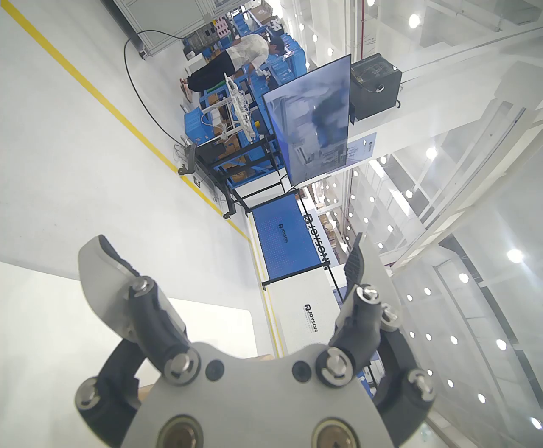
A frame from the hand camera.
### Estimate depth: the surface at 200,195.
7.7 feet

### Estimate the distance between the camera and the surface at 205,265.
6.3 feet

### how far away is the dark screen seen at 313,127 from the camera in this shot
7.0 feet

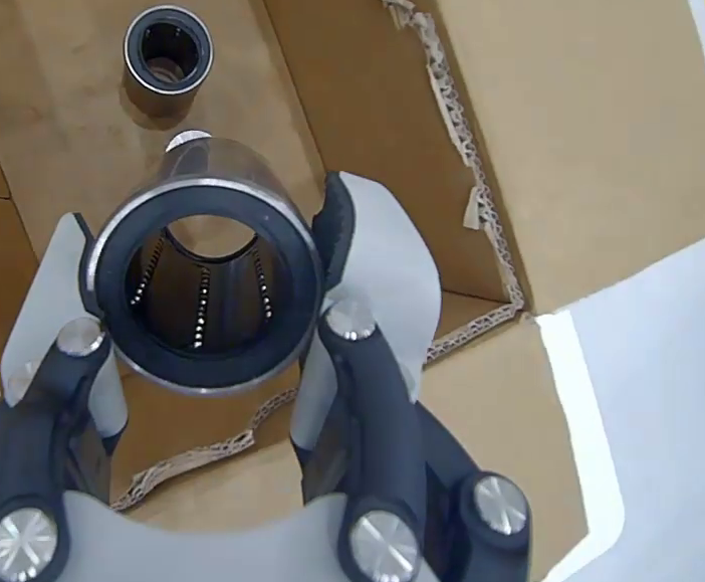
### Estimate depth: the dark bearing seen at 169,50.
0.9 feet

### Estimate the distance between the camera and the metal bearing seen at 202,348.
0.3 feet

### how far away is the surface at 30,100 from the camera in this shot
0.9 feet

